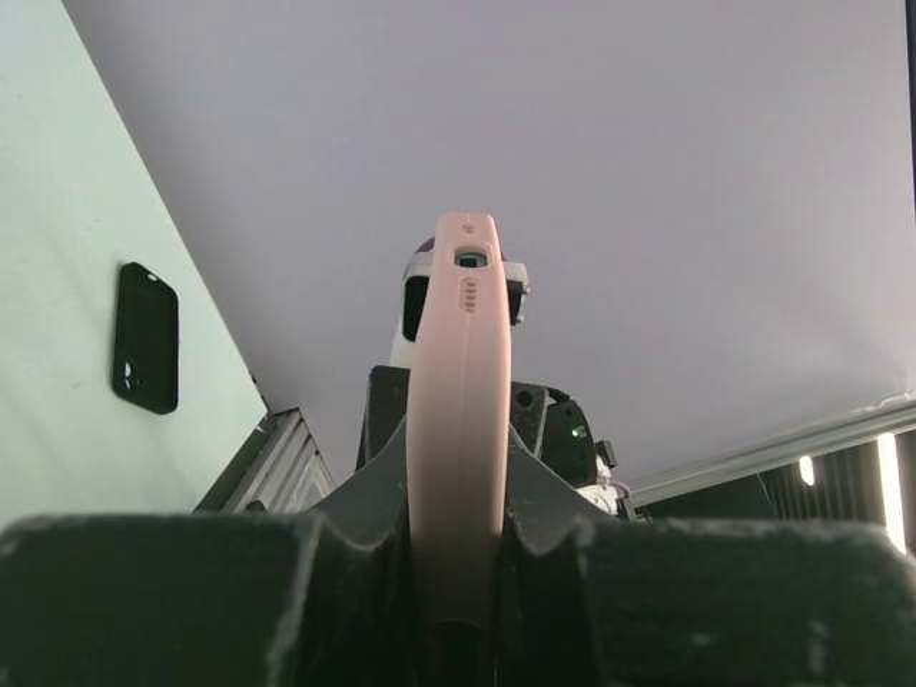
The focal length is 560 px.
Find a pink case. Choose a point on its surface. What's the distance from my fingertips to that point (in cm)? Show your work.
Where the fingertips would meet: at (455, 414), depth: about 14.9 cm
Pink case: at (463, 354), depth: about 7.8 cm
Forward = object depth - fingertip depth = 7.8 - 14.9 = -7.1 cm
Right of the fingertips: about 0.2 cm
Down from the fingertips: about -1.7 cm
Distance = sqrt(forward^2 + right^2 + down^2) = sqrt((-7.1)^2 + 0.2^2 + (-1.7)^2) = 7.3 cm
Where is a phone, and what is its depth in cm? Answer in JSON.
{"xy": [145, 372], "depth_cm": 53.5}
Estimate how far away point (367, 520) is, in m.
0.080
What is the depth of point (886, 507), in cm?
317.9
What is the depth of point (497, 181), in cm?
73.4
